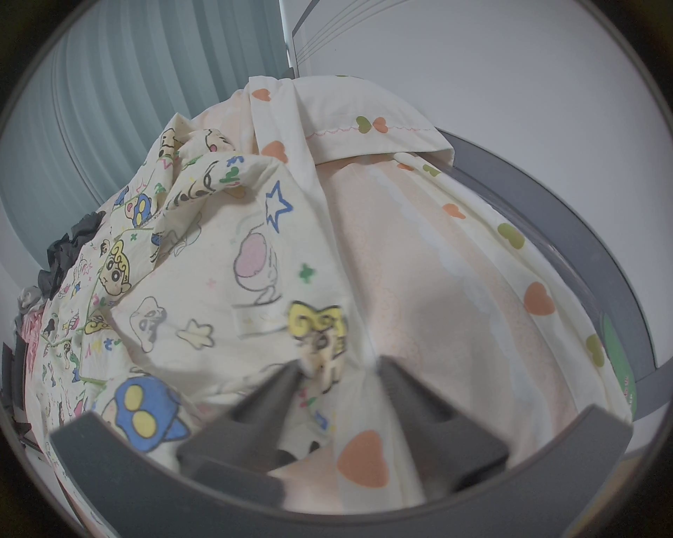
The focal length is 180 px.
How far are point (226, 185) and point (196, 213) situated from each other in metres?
0.042

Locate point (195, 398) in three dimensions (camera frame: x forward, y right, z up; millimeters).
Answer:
(64, -70, -65)

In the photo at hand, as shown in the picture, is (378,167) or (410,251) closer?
(410,251)

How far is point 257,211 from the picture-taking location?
12.1cm

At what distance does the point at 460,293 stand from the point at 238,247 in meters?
0.139

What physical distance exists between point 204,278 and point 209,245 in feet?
0.086

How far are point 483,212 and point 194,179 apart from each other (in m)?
0.232

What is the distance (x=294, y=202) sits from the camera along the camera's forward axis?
89 mm

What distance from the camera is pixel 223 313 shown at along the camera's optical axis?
9.0cm

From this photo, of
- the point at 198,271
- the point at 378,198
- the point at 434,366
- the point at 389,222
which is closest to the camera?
the point at 434,366

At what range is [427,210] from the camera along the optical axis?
14.1 cm

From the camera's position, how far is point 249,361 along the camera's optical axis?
0.079 meters

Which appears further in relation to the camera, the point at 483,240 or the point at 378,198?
the point at 378,198

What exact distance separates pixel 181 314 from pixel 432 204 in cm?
20.7

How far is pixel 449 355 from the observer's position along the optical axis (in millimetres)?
71

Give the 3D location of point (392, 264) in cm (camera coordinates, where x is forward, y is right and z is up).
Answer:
(11.1, 3.5, 0.3)

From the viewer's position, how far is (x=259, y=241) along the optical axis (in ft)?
0.365

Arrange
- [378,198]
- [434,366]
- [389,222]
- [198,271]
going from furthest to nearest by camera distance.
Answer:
[378,198]
[389,222]
[198,271]
[434,366]

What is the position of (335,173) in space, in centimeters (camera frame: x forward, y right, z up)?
(20.3, 0.0, 11.5)

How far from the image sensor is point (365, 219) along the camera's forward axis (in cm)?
14.4

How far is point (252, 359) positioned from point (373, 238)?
10.8 centimetres

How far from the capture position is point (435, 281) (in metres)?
0.098

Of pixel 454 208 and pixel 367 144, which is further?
pixel 367 144
